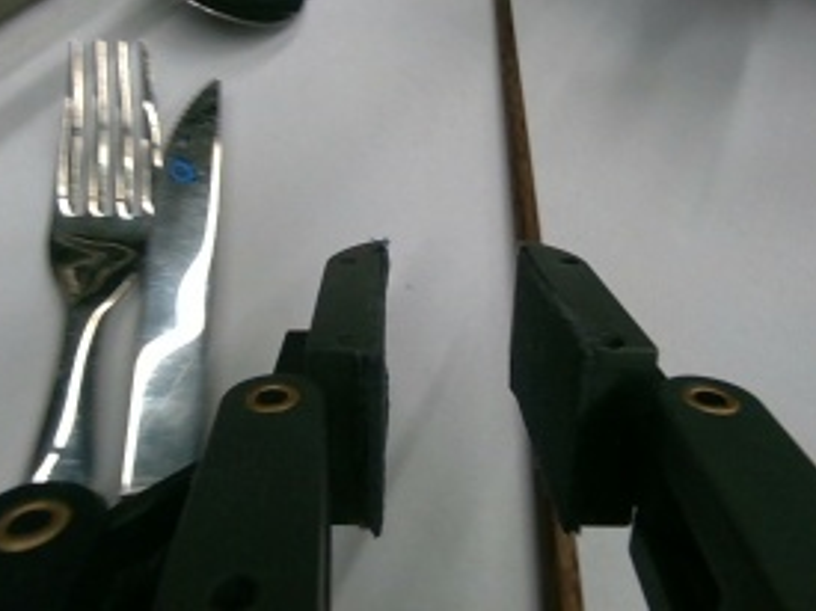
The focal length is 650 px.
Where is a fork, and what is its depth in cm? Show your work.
Pixel: (114, 134)
Endpoints: (52, 258), (134, 267)
Span in the image = √((134 - 52)² + (267 - 258)²) = 82 px
Real span ≈ 1.9 cm
Distance = focal length × real span / span in the image = 650 × 1.9 / 82 = 15.1 cm
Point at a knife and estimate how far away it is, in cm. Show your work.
Pixel: (170, 369)
Endpoints: (144, 284), (206, 291)
Span in the image = √((206 - 144)² + (291 - 284)²) = 62 px
Real span ≈ 1.3 cm
Distance = focal length × real span / span in the image = 650 × 1.3 / 62 = 13.6 cm
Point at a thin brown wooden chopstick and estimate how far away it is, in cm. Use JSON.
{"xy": [559, 550], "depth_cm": 12.9}
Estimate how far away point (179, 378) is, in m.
0.131
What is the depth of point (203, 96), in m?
0.171
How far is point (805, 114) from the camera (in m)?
0.223
